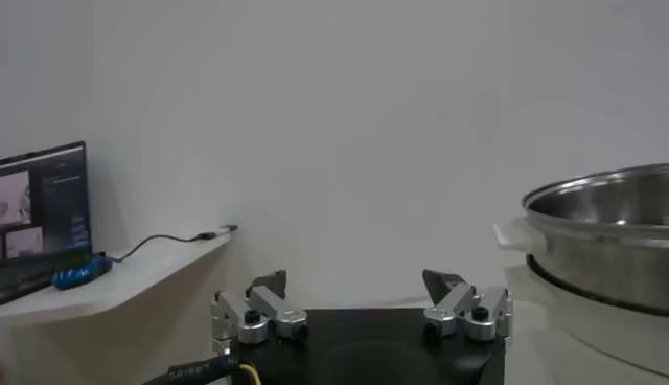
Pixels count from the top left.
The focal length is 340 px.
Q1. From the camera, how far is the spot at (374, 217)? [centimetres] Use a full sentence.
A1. The distance from the camera to the spot at (374, 217) is 68.9 cm.

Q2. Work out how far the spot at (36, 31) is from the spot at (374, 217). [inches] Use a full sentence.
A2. The real-world distance between the spot at (36, 31) and the spot at (374, 217) is approximately 34.1 in.

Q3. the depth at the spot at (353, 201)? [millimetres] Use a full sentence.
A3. Seen from the camera, the spot at (353, 201) lies at a depth of 692 mm.

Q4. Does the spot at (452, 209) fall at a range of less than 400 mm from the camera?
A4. no

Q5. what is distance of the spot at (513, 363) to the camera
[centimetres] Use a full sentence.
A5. From the viewpoint of this photo, the spot at (513, 363) is 45.7 cm away.

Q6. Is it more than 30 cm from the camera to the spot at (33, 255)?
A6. yes

